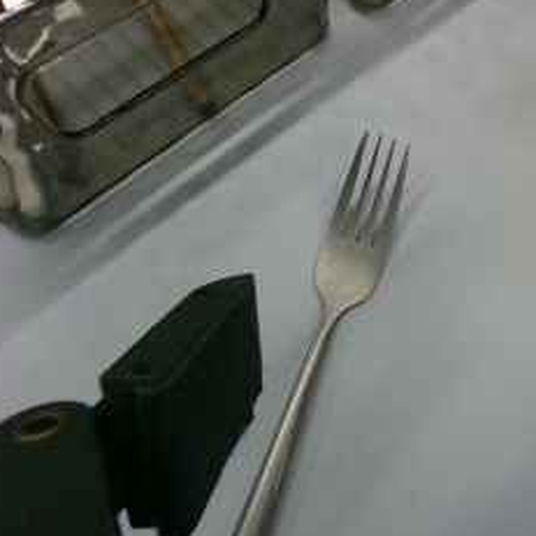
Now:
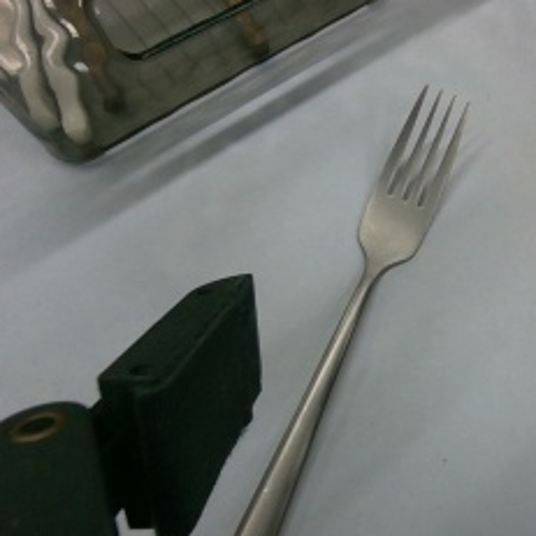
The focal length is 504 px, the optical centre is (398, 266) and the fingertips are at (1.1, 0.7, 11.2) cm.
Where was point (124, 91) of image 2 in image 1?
[76, 163]
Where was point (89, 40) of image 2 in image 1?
[35, 122]
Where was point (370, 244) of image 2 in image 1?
[326, 290]
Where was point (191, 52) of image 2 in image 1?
[140, 115]
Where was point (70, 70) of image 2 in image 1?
[22, 150]
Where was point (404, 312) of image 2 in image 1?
[364, 352]
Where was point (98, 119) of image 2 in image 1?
[53, 192]
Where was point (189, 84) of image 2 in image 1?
[140, 148]
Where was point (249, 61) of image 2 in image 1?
[198, 118]
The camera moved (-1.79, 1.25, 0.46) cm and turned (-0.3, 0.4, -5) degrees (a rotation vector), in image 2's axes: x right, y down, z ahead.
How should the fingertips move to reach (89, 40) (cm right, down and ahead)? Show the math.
In image 1: (35, 122)
Lens distortion: small
With the camera's turn undone = (35, 122) rotated by (0.3, -0.4, 5) degrees = (43, 87)
Parallax in y = 87 − 40 = 47 px
Pixels from centre = 87 − 266 = -179 px
Depth = (focal length × move down − pixels from centre × move ahead) / parallax = (504 × 1.25 − (-179) × 0.46) / 47 = (630 − (-82.34)) / 47 = 712.34 / 47 = 15.2 cm
Right of the camera = (x − centre x) × depth / focal length = (89 − 398) × 15.2 / 504 = -9.3 cm
Down from the camera = (y − centre y) × depth / focal length = (40 − 266) × 15.2 / 504 = -6.8 cm
From the fingertips = (right, down, depth) − fingertips = (-9.3, -6.8, 15.2) − (1.1, 0.7, 11.2) = (-10.4, -7.5, 4.0) cm
Would closing now pinch that exact spot? no
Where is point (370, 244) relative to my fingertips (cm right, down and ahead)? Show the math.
In image 1: (326, 290)
Lens distortion: small
With the camera's turn undone = (326, 290) rotated by (0.3, -0.4, 5) degrees = (321, 281)
Parallax in x = 321 − 370 = -49 px
Pixels from centre = 321 − 398 = -77 px
Depth = (focal length × move right − pixels from centre × move ahead) / parallax = (504 × (-1.79) − (-77) × 0.46) / (-49) = (-902.16 − (-35.42)) / (-49) = -866.74 / (-49) = 17.7 cm
Right of the camera = (x − centre x) × depth / focal length = (370 − 398) × 17.7 / 504 = -1.0 cm
Down from the camera = (y − centre y) × depth / focal length = (244 − 266) × 17.7 / 504 = -0.8 cm
From the fingertips = (right, down, depth) − fingertips = (-1.0, -0.8, 17.7) − (1.1, 0.7, 11.2) = (-2.1, -1.5, 6.5) cm
Would closing now pinch that exact spot? no
